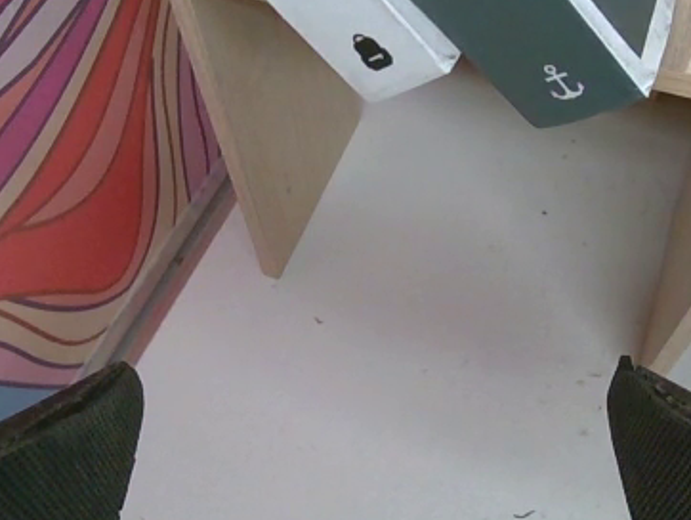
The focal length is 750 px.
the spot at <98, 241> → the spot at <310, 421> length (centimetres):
19
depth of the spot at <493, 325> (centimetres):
48
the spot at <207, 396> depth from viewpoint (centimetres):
47
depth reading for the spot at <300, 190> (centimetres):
50
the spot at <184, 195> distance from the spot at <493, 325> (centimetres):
27
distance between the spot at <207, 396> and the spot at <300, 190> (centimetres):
15
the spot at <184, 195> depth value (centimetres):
60
